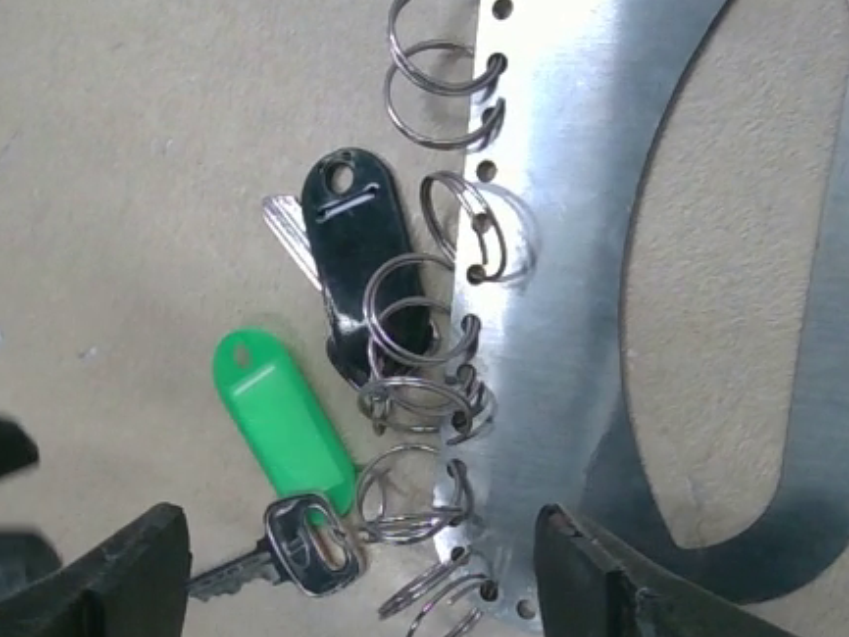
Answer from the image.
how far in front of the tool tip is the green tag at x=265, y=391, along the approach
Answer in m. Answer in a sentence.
The forward distance from the fingertips along the tool axis to the green tag at x=265, y=391 is 0.044 m.

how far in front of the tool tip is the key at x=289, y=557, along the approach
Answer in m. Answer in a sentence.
The forward distance from the fingertips along the tool axis to the key at x=289, y=557 is 0.021 m.

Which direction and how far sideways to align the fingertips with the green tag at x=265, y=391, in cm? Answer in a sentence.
The lateral shift required before the jaws line up with the green tag at x=265, y=391 is 2.2 cm to the left.

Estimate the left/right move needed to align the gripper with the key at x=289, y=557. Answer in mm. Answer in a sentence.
The side-to-side move that centers the gripper on the key at x=289, y=557 is 18 mm to the left.

